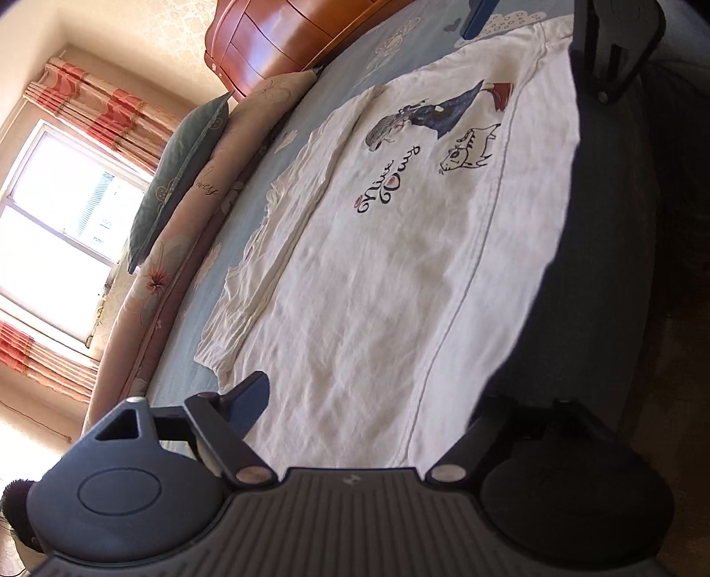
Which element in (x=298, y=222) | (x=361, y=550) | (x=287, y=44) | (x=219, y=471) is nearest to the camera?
(x=361, y=550)

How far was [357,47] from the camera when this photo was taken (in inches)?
30.59

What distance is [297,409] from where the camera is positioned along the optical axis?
23.0cm

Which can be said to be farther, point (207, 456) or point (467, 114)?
point (467, 114)

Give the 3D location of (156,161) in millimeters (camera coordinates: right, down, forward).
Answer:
(-1447, -1031, 2008)

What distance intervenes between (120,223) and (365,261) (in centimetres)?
270.6

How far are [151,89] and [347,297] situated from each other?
9.281 feet

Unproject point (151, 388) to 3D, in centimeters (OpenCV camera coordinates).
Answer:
(-60.3, 26.8, 84.6)

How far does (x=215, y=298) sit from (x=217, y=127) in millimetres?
747

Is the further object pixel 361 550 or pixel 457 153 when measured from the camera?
pixel 457 153

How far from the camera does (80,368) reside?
6.112 ft

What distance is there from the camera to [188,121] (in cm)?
95.6

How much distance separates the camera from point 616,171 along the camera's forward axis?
11.3cm

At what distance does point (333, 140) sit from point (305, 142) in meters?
0.20

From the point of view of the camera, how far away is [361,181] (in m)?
0.32

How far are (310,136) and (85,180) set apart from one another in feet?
8.34

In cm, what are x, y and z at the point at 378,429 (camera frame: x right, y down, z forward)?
(1.5, 7.1, 16.9)

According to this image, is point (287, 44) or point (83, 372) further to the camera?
point (83, 372)

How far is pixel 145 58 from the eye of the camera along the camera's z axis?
1.55 metres

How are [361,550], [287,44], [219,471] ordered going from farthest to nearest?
[287,44] > [219,471] > [361,550]

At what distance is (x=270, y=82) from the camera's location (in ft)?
3.37

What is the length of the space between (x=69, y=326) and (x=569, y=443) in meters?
3.01

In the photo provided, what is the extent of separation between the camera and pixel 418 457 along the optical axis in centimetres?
14.1
